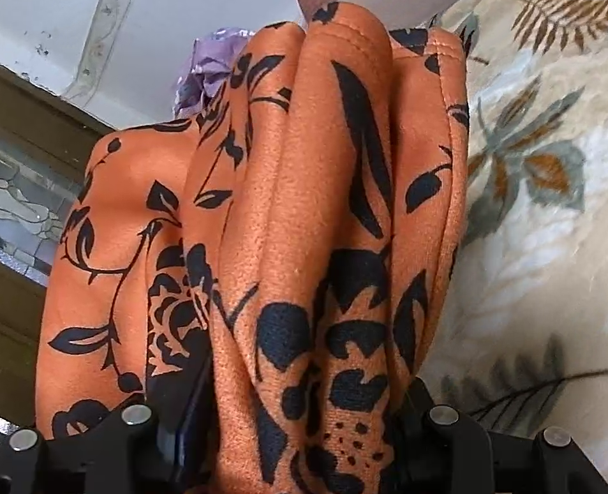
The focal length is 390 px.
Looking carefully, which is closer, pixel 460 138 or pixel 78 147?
pixel 460 138

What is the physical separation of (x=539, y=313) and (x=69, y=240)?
27.9cm

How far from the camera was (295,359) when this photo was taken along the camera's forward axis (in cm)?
7.3

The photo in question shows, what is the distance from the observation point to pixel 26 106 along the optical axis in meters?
1.025

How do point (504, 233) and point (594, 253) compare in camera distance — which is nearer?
point (594, 253)

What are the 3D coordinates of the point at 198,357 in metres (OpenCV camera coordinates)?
(-0.026, 0.027, 0.092)

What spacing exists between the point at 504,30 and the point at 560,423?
0.382m

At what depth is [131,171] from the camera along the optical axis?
20.6 cm

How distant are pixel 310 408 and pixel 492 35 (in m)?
0.435

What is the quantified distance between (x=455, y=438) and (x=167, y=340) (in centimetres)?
11.2

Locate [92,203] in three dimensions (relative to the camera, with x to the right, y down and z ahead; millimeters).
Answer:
(-117, -23, 195)

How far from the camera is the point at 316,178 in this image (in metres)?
0.080

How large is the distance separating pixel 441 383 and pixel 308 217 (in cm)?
21.5

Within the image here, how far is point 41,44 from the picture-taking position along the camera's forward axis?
1.006 metres

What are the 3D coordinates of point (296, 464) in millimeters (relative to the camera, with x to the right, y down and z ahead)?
(-1, 43, 69)

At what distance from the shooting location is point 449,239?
8.9 centimetres

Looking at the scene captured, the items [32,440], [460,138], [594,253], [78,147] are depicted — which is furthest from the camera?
[78,147]

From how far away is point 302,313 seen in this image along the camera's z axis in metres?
0.075

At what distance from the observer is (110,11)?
88.0 centimetres

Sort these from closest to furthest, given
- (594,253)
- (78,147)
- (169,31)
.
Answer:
(594,253) < (169,31) < (78,147)

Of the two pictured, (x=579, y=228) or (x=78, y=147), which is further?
(x=78, y=147)

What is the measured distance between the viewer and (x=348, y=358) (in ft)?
0.255

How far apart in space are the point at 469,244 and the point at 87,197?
267 mm
